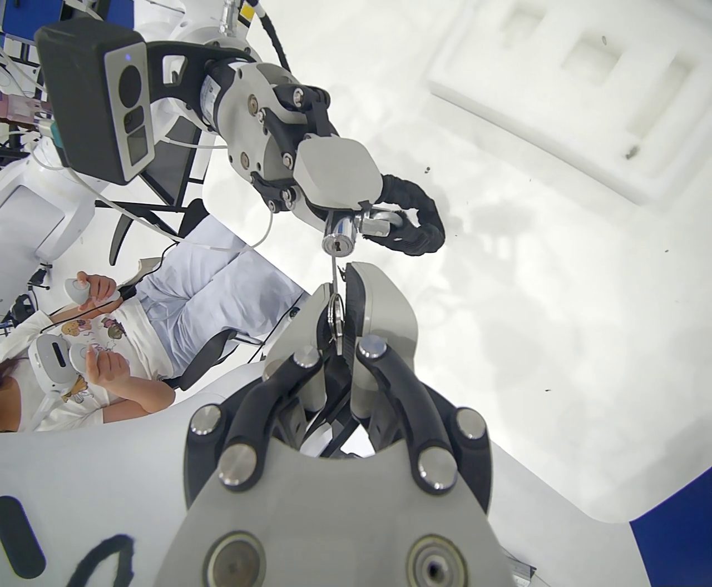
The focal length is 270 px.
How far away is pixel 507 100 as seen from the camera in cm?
30.9

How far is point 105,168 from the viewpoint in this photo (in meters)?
0.132

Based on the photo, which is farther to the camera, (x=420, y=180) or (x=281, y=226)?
(x=281, y=226)

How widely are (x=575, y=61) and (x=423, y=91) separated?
0.186 metres

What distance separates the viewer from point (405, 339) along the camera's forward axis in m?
0.097

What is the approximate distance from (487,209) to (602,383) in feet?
0.917

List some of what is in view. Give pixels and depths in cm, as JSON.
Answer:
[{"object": "keyhole", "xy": [336, 244], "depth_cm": 15.3}]

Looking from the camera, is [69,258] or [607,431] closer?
[607,431]

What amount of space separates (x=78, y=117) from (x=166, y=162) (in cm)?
113.5

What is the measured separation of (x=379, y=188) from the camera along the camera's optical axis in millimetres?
166

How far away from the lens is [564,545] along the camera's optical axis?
890 mm

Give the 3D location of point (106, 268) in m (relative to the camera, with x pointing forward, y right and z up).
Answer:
(2.258, -2.121, 0.115)

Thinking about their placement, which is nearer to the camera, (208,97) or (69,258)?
(208,97)

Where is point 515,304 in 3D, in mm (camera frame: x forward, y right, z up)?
(367, 236, -32)

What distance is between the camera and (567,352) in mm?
344

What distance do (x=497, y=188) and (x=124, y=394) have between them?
3.030 ft

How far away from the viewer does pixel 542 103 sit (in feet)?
0.966

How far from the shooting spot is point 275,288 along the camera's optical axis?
73.2cm
